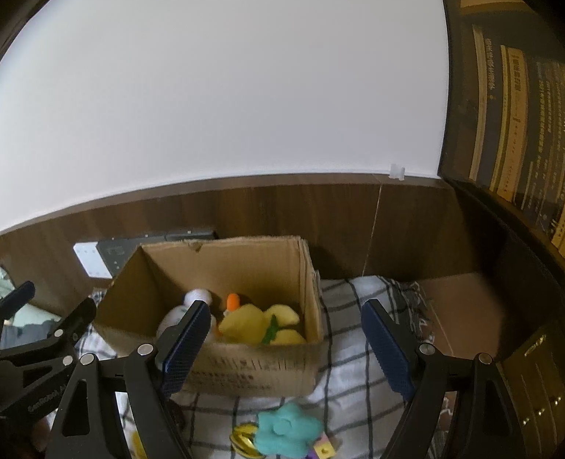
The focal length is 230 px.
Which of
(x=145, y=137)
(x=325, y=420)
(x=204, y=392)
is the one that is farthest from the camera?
(x=145, y=137)

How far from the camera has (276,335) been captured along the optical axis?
252 mm

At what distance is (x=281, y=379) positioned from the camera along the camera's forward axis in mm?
182

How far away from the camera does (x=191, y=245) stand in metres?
0.274

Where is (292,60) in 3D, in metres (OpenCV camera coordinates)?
(0.012, -0.226, 0.240)

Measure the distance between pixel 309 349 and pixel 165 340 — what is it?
0.370ft

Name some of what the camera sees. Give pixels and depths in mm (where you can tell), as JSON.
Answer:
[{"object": "small purple-yellow block", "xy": [320, 451]}, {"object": "teal star-shaped soft toy", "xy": [283, 433], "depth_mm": 166}, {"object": "open cardboard box", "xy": [252, 372], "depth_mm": 172}, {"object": "yellow ring", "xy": [243, 440]}, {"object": "checked cloth", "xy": [340, 313], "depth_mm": 331}]

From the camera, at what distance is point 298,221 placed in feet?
1.063

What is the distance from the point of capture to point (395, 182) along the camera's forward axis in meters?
0.299

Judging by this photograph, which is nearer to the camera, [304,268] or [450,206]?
[304,268]

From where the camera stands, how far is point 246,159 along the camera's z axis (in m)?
0.316

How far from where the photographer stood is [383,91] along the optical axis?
0.260 metres

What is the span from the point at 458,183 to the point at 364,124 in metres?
0.184

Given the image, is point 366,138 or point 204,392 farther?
point 366,138

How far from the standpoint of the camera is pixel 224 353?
0.501ft

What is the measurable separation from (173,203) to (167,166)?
2.64 inches

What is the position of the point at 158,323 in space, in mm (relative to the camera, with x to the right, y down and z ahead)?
(-194, 144, 294)

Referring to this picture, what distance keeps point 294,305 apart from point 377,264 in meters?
0.166
